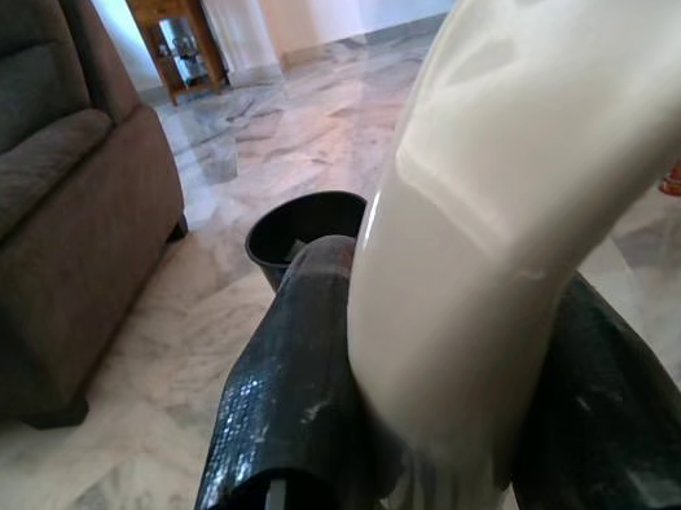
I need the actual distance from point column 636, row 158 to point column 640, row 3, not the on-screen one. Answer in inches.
Around 0.7 in.
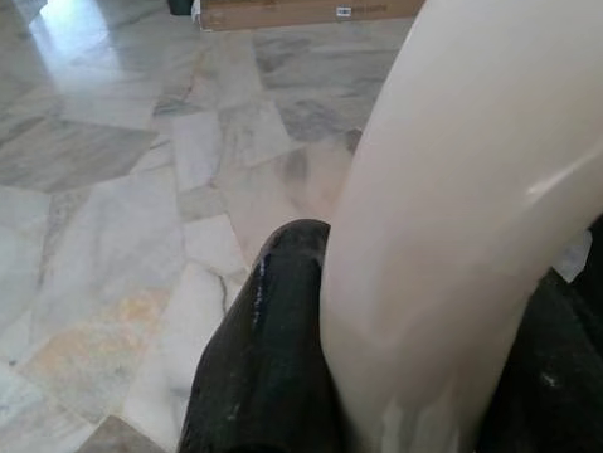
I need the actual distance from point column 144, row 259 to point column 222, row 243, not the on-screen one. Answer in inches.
Around 6.6 in.
